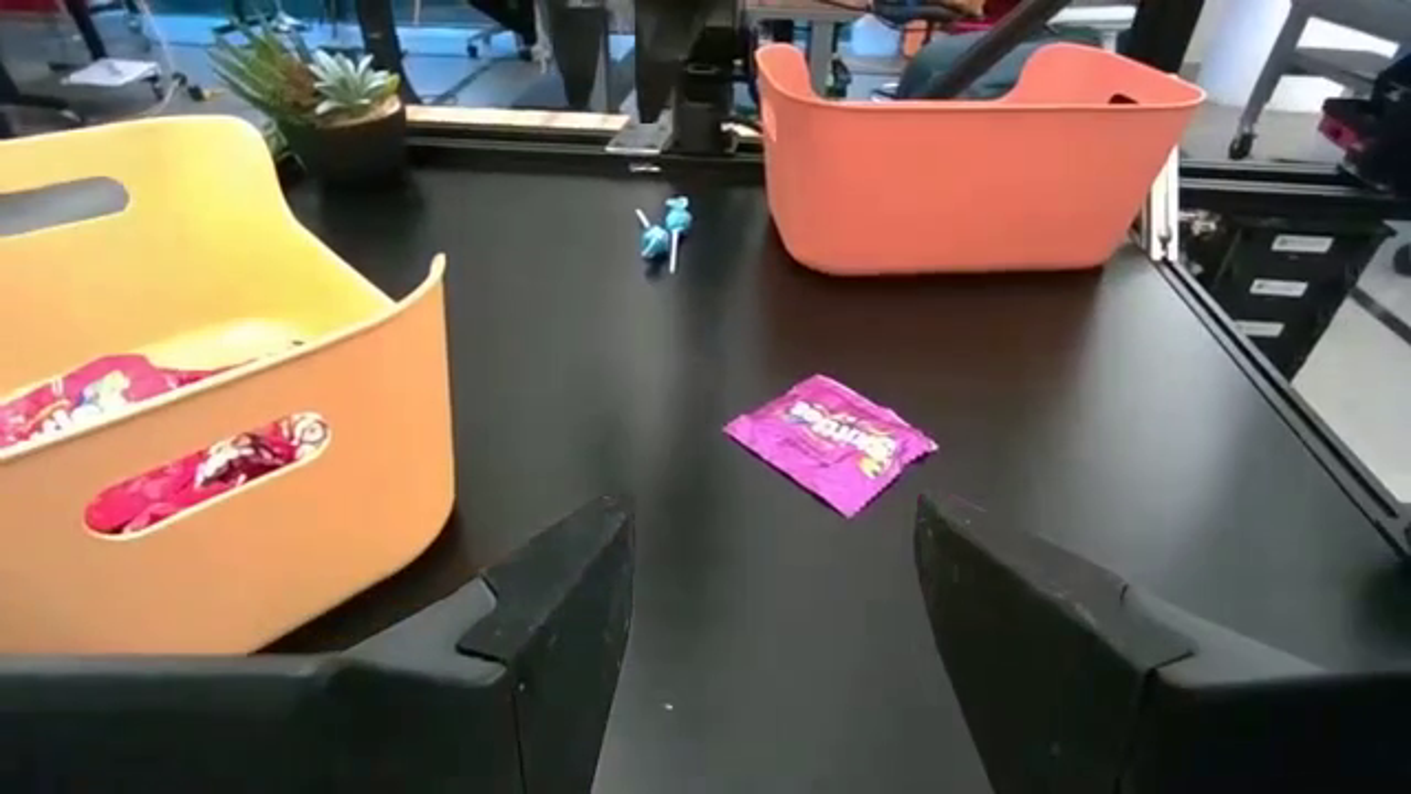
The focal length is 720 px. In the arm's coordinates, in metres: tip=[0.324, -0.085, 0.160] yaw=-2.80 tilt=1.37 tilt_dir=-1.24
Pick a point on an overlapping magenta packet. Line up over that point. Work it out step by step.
Overlapping magenta packet: at (834, 440)
Spot straight below the gripper: below the image
Error right in the image: about 0.054 m
Error up in the image: about 0.210 m
Image right, in the arm's axes = (cos(yaw), sin(yaw)) = (cos(-2.80), sin(-2.80)) = (-0.942, -0.335)
Image up, in the arm's axes = (-sin(yaw), cos(yaw)) = (0.335, -0.942)
Move = error right * image right + error up * image up = 0.054 * (-0.942, -0.335) + 0.210 * (0.335, -0.942) = (0.019, -0.216) m
Goal = tip + move = (0.324, -0.085) + (0.019, -0.216) = (0.343, -0.301) m
Distance to move = sqrt(0.019^2 + (-0.216)^2) = 0.217 m
Lined up before moving (within 0.02 m)? 0.217 >= 0.02, so no
